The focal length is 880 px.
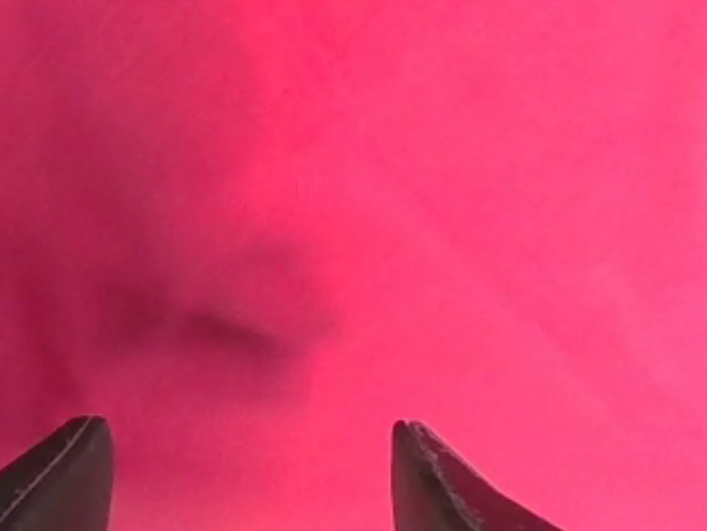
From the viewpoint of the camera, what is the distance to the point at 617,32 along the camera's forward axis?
0.577 feet

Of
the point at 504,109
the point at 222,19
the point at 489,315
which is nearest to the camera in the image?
the point at 222,19

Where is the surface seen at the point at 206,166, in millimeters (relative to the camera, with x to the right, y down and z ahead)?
(-26, -17, 151)

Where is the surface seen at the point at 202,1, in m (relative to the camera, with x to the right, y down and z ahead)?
(-0.024, -0.042, 0.141)

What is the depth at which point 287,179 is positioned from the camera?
0.159m

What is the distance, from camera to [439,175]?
175 millimetres

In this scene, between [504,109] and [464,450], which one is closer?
[504,109]

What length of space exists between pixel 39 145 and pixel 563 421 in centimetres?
14.1

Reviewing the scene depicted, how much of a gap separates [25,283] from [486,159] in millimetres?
91

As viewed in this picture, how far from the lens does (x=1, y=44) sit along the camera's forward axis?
0.133 meters

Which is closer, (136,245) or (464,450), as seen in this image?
(136,245)

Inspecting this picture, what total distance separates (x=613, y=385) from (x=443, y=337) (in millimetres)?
55

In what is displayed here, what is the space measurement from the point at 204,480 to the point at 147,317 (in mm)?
40

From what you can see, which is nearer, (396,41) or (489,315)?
(396,41)

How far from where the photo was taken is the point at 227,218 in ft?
0.514

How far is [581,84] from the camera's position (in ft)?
0.581

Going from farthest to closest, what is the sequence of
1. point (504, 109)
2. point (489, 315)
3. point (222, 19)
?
point (489, 315) > point (504, 109) > point (222, 19)

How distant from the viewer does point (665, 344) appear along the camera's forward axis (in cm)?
22.1

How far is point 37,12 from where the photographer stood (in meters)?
0.133

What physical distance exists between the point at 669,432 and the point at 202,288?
0.461 feet

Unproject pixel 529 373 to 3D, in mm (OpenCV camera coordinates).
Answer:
(40, 25, 207)

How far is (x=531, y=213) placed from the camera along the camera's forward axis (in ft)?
0.616

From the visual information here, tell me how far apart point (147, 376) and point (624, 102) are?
0.110m
